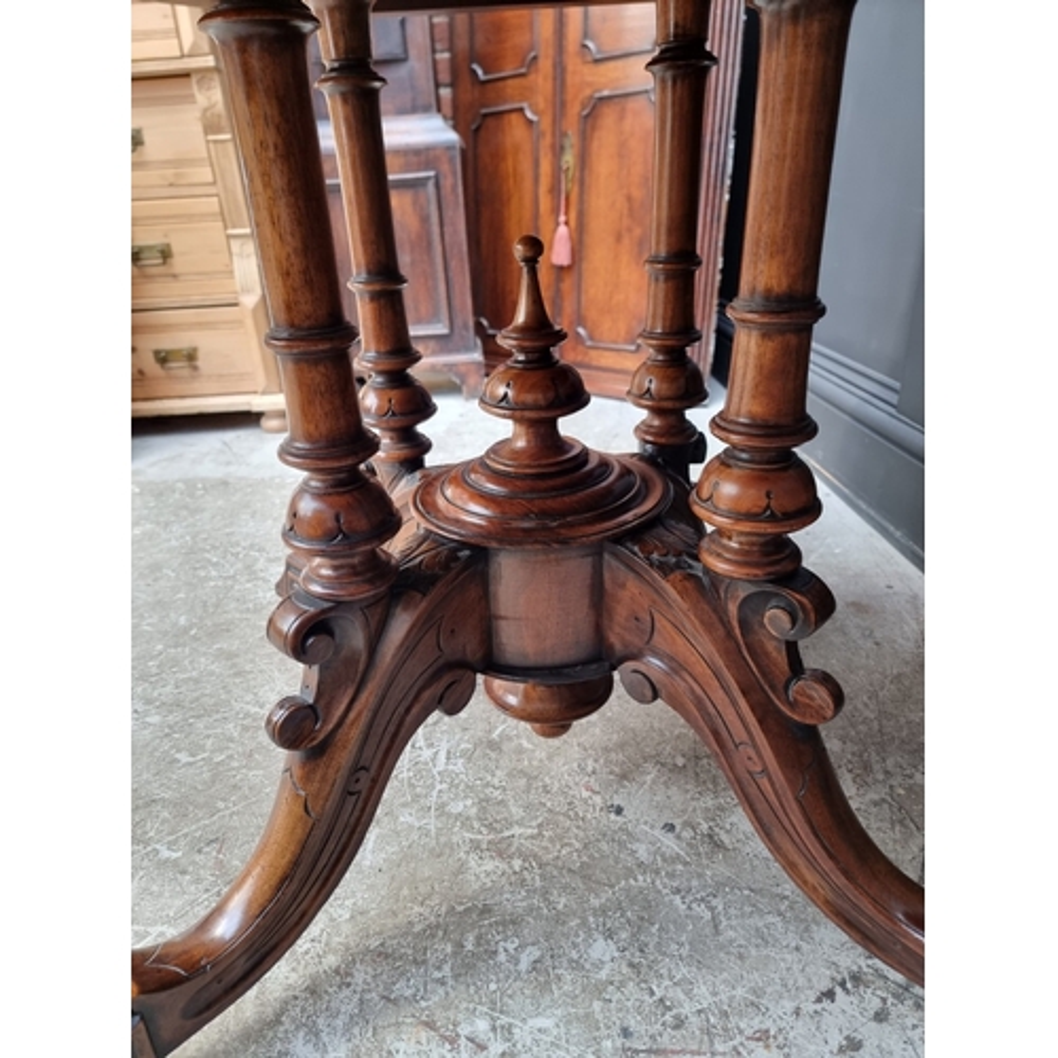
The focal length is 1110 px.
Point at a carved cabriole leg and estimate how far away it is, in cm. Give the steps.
Pixel: (762, 722)
Endpoints: (644, 536), (919, 980)
Size in the image = sqrt((919 - 644)**2 + (980 - 536)**2) = 522 px
True size ~ 43.6 cm
Depth = focal length * true size / size in the image = 1110 * 43.6 / 522 = 92.7 cm
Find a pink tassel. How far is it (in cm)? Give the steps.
Pixel: (561, 240)
Endpoints: (561, 267), (563, 189)
Size in the image = sqrt((563 - 561)**2 + (267 - 189)**2) = 78 px
True size ~ 14.3 cm
Depth = focal length * true size / size in the image = 1110 * 14.3 / 78 = 203.5 cm
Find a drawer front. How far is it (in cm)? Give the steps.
Pixel: (193, 354)
Endpoints: (132, 352), (259, 356)
Size in the image = sqrt((259 - 132)**2 + (356 - 352)**2) = 127 px
True size ~ 21.4 cm
Depth = focal length * true size / size in the image = 1110 * 21.4 / 127 = 187.0 cm
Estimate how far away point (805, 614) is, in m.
0.90
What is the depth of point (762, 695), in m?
0.92
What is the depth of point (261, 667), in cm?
125.1
